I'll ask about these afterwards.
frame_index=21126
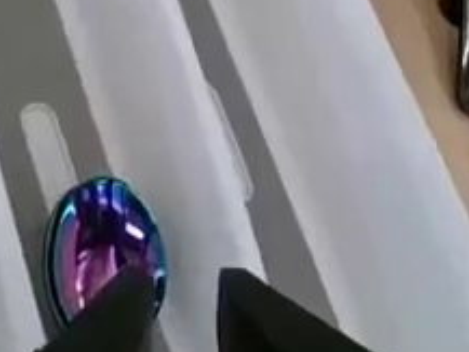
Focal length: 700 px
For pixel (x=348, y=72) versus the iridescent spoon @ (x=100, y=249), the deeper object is pixel (x=348, y=72).
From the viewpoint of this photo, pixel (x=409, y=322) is 0.214 metres away.
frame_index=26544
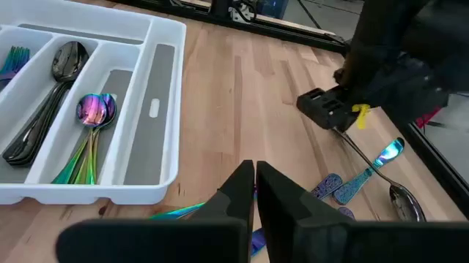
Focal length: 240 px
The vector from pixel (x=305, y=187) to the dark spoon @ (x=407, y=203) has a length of 0.129 metres.
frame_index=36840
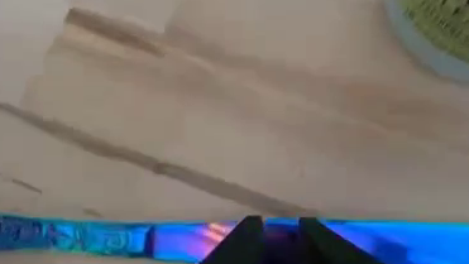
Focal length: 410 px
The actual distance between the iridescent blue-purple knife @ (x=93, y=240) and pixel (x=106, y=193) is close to 0.016 metres.
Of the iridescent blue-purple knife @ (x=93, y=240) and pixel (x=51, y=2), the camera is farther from pixel (x=51, y=2).
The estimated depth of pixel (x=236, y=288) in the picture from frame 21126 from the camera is 0.098 metres.
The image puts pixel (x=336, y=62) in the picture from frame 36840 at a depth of 0.145 metres.
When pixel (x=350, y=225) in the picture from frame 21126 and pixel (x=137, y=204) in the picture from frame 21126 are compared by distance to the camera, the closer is pixel (x=137, y=204) in the picture from frame 21126.
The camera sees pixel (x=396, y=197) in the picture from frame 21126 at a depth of 0.213 metres.
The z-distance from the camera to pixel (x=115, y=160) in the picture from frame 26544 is 0.234 metres.
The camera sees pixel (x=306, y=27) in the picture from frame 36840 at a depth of 0.150 metres.
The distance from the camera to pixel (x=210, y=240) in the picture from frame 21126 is 0.188 metres.
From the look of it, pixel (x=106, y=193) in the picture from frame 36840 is 0.134 metres from the camera.
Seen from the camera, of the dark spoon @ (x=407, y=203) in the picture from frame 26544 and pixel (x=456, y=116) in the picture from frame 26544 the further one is pixel (x=456, y=116) in the picture from frame 26544.
